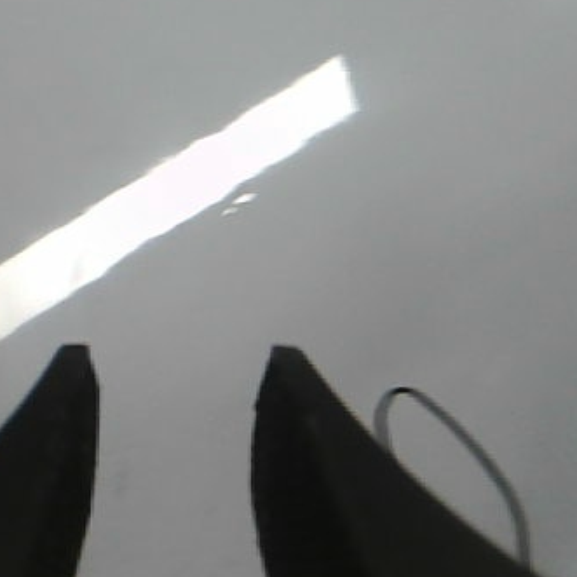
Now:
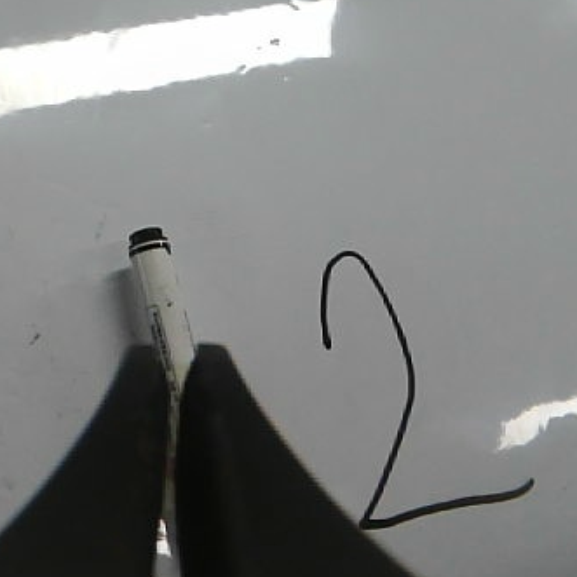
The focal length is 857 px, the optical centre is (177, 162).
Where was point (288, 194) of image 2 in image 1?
[319, 354]
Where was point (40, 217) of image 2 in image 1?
hidden
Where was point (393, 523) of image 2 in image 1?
out of view
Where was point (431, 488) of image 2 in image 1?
out of view
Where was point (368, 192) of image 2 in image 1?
[402, 317]
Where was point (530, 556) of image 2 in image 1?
out of view
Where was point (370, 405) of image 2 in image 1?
hidden
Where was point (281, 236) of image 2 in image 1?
hidden
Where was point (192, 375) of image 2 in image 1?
on the gripper
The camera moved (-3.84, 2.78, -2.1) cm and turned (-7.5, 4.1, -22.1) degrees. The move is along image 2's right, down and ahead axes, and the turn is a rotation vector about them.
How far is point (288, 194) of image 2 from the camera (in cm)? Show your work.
Same point in image 1: (319, 354)
Lens distortion: small
With the camera's turn undone = (319, 354) rotated by (7.5, -4.1, 22.1) degrees = (197, 267)
Disparity in x = 197 − 288 = -91 px
Pixels from centre = 197 − 177 = 20 px
Depth = (focal length × move right − pixels from centre × move ahead) ÷ disparity = (857 × (-3.84) − 20 × (-2.1)) ÷ (-91) = (-3290.88 − (-42)) ÷ (-91) = -3248.88 ÷ (-91) = 35.7 cm
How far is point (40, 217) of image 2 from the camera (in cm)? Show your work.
Same point in image 1: hidden, so can't triangulate
Depth by eye ≈ 32.5 cm
